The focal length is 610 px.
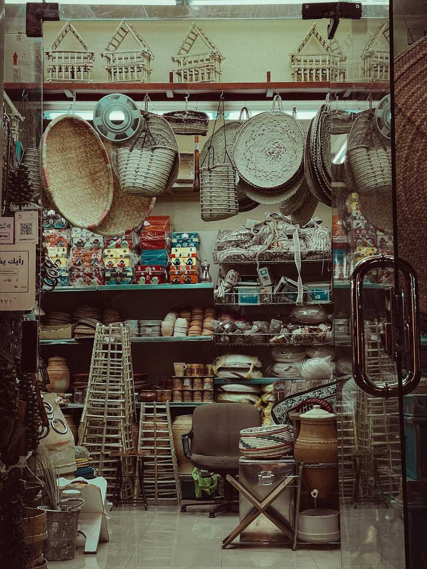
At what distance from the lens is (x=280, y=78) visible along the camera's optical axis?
6.86 m

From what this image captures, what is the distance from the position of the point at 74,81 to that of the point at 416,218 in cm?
460

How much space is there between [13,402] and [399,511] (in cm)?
137

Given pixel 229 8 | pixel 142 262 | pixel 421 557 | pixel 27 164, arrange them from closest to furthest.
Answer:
pixel 421 557 < pixel 27 164 < pixel 229 8 < pixel 142 262

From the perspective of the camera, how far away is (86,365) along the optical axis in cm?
746

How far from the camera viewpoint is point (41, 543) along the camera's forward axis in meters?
3.22

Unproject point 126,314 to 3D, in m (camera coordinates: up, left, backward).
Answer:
(-0.37, 1.08, -7.55)

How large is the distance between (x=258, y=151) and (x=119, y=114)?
2.79 ft

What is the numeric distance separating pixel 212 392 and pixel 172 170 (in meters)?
3.73

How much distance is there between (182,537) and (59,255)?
349cm

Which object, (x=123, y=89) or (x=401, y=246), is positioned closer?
(x=401, y=246)

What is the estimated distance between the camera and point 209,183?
12.1 ft

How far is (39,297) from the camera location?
2432mm

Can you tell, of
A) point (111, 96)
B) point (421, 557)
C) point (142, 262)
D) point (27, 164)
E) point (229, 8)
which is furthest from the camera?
point (142, 262)

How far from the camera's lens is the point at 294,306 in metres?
7.08

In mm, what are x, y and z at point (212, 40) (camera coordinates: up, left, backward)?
(2787, 17, -6922)

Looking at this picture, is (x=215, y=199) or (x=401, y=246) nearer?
(x=401, y=246)

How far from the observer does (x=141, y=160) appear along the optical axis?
346 cm

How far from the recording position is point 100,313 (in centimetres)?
723

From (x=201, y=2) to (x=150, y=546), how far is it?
3890 millimetres

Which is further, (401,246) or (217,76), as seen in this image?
(217,76)

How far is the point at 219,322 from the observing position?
6703 mm

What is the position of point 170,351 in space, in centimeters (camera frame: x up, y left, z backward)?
(-83, 54, -754)
